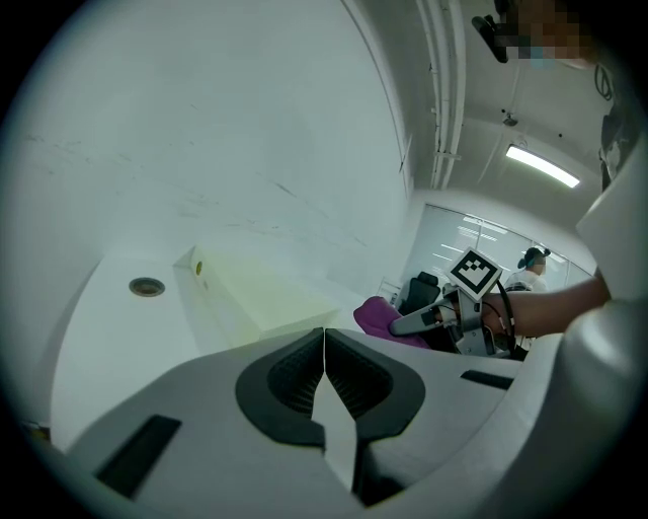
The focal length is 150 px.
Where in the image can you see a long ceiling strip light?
[542, 166]

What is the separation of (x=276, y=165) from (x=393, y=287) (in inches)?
114.05

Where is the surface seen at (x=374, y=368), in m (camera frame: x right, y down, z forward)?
(0.024, 0.055, 0.065)

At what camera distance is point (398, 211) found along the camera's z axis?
205.6 cm

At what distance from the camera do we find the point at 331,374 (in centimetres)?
9.5

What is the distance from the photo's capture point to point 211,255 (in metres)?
0.326

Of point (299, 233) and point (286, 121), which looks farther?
point (299, 233)

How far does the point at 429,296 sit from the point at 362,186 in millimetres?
2386

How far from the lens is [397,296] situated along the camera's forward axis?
2694 millimetres

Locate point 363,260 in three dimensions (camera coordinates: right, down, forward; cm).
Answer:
(37.0, 1.8, 143.7)

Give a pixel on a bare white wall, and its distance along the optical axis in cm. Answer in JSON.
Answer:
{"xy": [253, 132], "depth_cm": 32.8}

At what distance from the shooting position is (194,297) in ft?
0.768

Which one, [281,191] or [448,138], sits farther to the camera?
[448,138]

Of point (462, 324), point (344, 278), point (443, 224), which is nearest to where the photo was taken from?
point (462, 324)

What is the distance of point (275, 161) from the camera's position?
0.421 m

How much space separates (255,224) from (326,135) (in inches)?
18.68

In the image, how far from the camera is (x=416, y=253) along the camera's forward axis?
8.779ft

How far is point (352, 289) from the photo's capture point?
1463 millimetres

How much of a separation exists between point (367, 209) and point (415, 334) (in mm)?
1038
